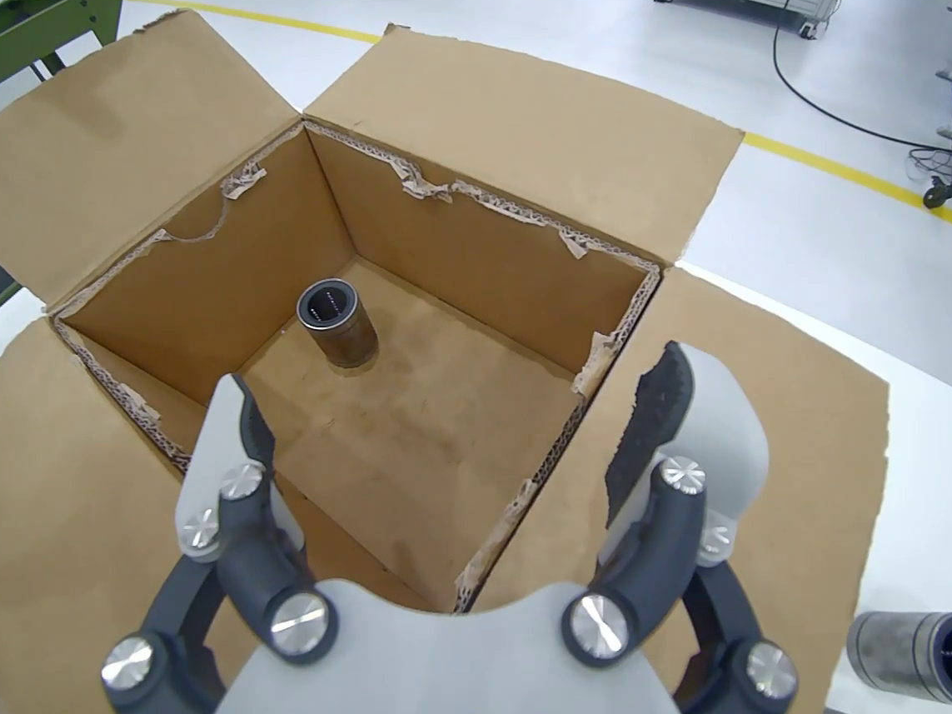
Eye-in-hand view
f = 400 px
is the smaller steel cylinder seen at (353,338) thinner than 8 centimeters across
Yes.
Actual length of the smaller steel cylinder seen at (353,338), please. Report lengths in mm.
Around 80 millimeters.
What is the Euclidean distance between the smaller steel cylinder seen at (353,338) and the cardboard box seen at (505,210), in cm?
Around 16.4 centimeters.
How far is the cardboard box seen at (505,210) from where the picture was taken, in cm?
Around 25.2 centimeters.
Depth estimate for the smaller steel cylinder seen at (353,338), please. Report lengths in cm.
Around 33.3 centimeters.
